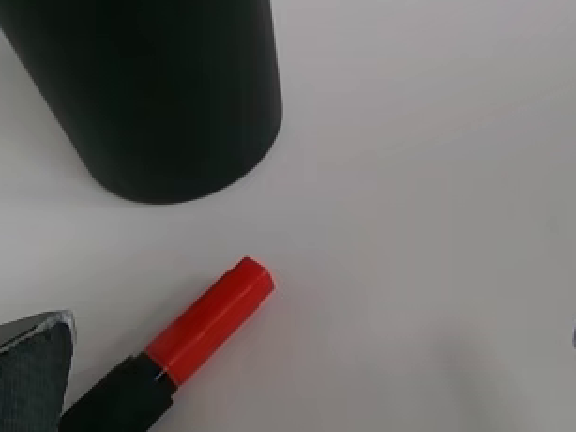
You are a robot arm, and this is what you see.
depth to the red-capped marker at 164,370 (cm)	15
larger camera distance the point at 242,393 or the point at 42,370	point at 242,393
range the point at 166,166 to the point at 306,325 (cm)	5
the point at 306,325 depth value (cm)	16
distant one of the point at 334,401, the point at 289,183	point at 289,183
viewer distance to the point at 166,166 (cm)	19
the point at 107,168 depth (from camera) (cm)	19
